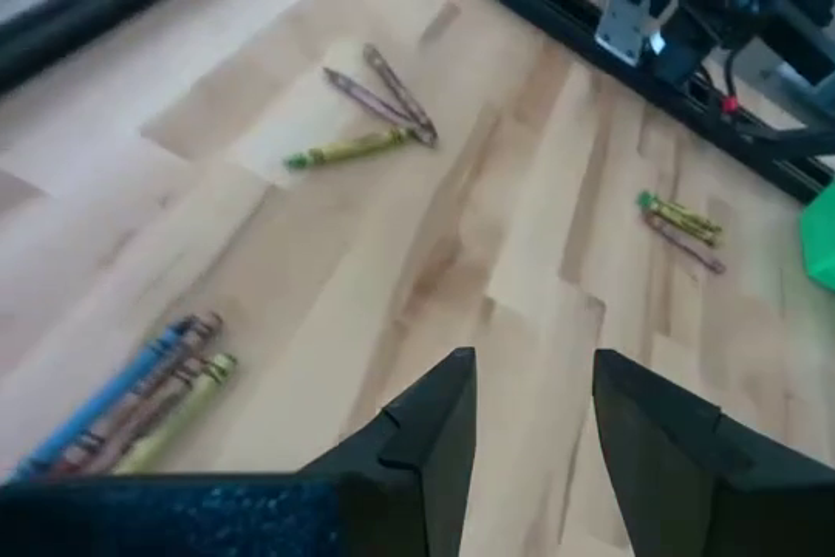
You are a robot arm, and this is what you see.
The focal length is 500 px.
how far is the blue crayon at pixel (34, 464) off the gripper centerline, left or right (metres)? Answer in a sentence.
The left/right gap between the gripper fingers and the blue crayon at pixel (34, 464) measures 0.185 m to the left.

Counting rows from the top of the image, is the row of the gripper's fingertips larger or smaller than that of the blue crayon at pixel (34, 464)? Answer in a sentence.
The row number is smaller for the gripper's fingertips.

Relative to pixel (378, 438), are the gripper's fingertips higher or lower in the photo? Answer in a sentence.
The gripper's fingertips are higher in the photo.

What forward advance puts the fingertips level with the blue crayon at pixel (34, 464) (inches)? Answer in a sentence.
Projected onto the approach axis, the distance from the fingertips to the blue crayon at pixel (34, 464) comes to 2.3 in.

